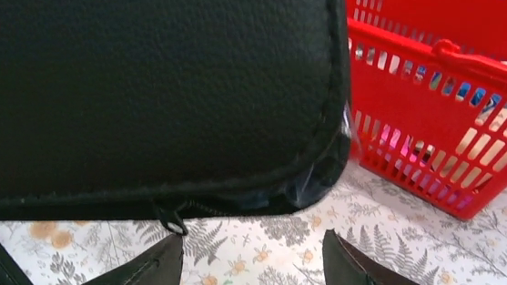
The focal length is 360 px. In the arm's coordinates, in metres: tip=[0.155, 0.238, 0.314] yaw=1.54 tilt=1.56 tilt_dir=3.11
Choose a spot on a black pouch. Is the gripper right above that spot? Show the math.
Black pouch: pixel (167, 98)
Where the gripper would land: (252, 242)
Gap right in the picture ≈ -0.018 m
Gap up in the picture ≈ -0.006 m (as if seen from straight overhead; perspective puts the point's pixel above the landing spot)
Picture right, in the arm's axes = (cos(yaw), sin(yaw)) = (cos(1.54), sin(1.54)) = (0.031, 1.000)
Picture up, in the arm's axes = (-sin(yaw), cos(yaw)) = (-1.000, 0.031)
Move = gap right × picture right + gap up × picture up = -0.018 × (0.031, 1.000) + (-0.006) × (-1.000, 0.031) = (0.005, -0.018) m
Goal = tip + move = (0.155, 0.238) + (0.005, -0.018) = (0.160, 0.220) m
Distance to move = √(0.005² + (-0.018)²) = 0.019 m
Lined up (within 0.02 m)? 0.019 < 0.02, so yes
